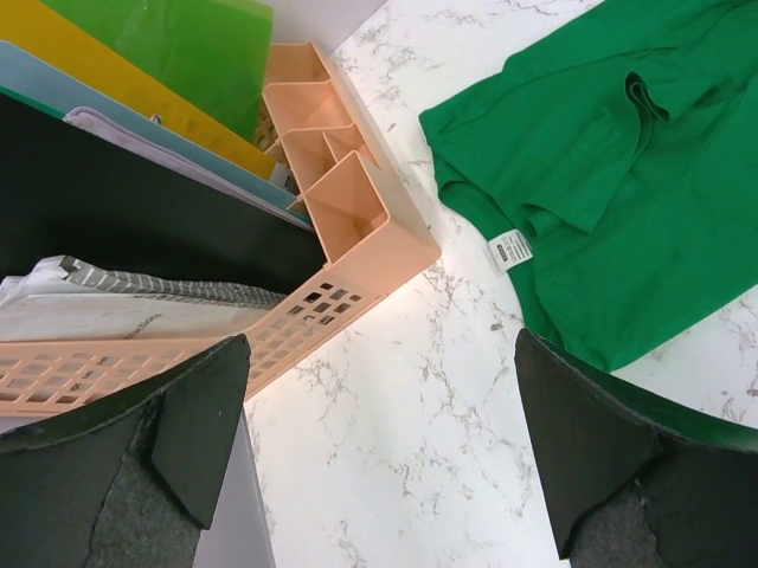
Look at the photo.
Which side of the white care label @ x=509, y=247 do I nudge, left or right, so it ends up farther from the middle of the image?
Answer: Left.
Which way does the white care label @ x=509, y=247 travel if it's shoved outward, away from the photo's middle, left or right?
Answer: Right.
